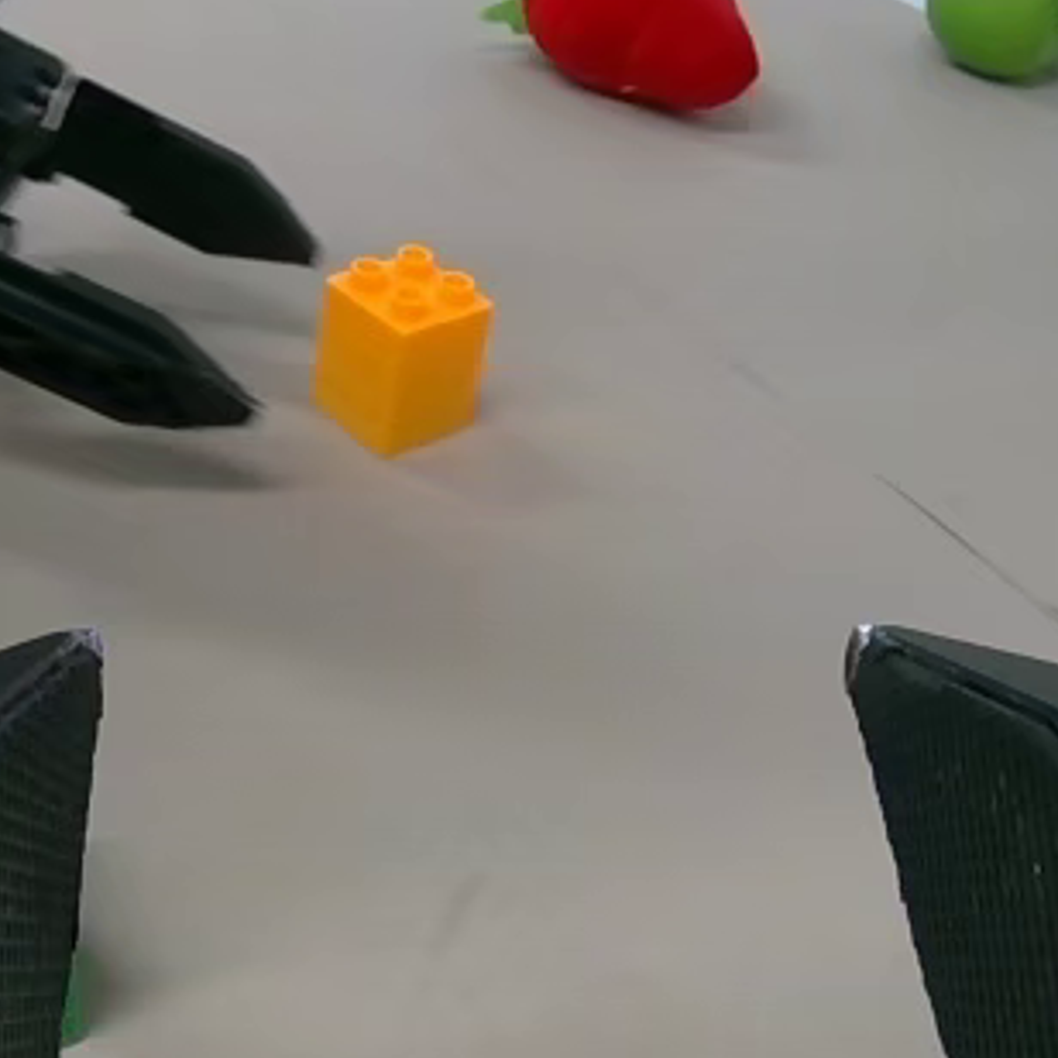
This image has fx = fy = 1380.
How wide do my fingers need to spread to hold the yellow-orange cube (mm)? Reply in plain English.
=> The yellow-orange cube is approximately 43 mm in width.
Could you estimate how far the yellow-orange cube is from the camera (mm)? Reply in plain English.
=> The yellow-orange cube is at a depth of 334 mm.
